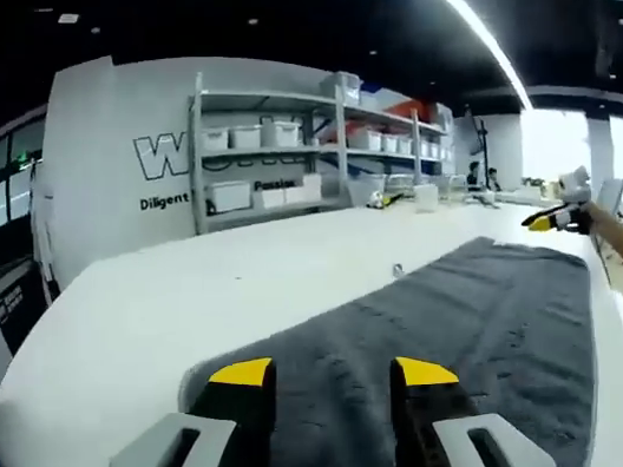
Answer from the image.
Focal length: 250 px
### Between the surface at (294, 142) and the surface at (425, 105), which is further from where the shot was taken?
the surface at (425, 105)

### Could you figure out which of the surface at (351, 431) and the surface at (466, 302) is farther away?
the surface at (466, 302)

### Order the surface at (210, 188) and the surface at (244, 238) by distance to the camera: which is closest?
the surface at (244, 238)

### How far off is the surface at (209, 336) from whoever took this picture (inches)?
10.4 in

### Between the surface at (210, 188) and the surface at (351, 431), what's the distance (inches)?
92.5 in

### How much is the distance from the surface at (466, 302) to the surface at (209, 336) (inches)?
12.9 in

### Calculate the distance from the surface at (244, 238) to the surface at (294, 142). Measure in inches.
71.0 in

